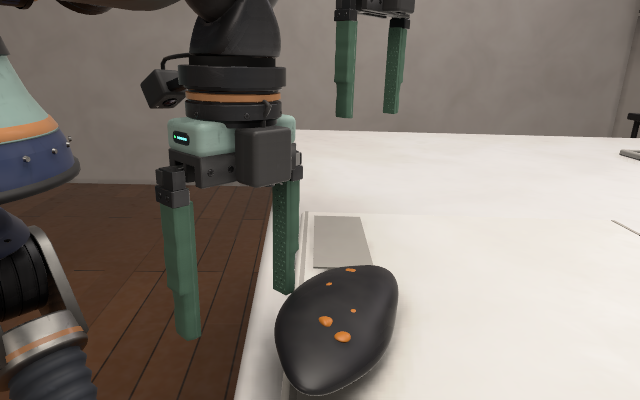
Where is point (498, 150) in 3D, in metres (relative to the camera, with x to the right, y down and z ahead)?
(0.524, -0.145, 1.301)

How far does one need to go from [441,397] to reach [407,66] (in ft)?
10.992

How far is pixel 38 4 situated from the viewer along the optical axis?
10.336 ft

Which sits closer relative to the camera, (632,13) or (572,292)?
(572,292)

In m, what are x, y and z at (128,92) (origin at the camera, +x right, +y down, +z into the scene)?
(-1.448, -0.813, 3.353)

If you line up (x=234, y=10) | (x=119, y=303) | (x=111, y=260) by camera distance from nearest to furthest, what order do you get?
(x=234, y=10), (x=119, y=303), (x=111, y=260)

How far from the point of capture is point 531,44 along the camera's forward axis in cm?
338.2

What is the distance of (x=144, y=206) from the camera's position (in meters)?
3.030

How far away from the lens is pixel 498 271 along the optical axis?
1.603 ft

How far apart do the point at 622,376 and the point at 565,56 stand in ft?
12.233

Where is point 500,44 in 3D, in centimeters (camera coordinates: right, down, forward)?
(137.3, -118.3, 337.2)

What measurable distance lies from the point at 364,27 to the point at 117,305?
2.544 m

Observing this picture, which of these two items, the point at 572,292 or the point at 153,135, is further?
the point at 153,135

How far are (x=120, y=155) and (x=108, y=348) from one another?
90.28 inches

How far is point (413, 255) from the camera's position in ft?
1.716

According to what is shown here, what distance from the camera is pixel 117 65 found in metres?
3.293

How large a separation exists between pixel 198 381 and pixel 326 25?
2682mm

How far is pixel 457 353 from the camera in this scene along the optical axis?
13.59 inches

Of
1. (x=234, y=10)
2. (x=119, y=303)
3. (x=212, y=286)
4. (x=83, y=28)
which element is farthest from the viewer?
(x=83, y=28)

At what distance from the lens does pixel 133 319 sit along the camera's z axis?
1713mm

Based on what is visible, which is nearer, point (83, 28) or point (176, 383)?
point (176, 383)

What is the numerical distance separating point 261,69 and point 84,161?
3708 millimetres

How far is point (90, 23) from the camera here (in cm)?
320.2
